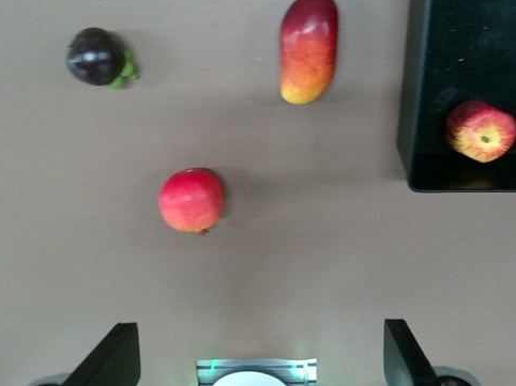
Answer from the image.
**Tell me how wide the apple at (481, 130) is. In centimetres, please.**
Something like 7.6 centimetres.

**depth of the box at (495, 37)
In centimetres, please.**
Somewhere near 47.7 centimetres.

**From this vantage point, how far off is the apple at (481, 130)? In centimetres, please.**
Around 45.6 centimetres.

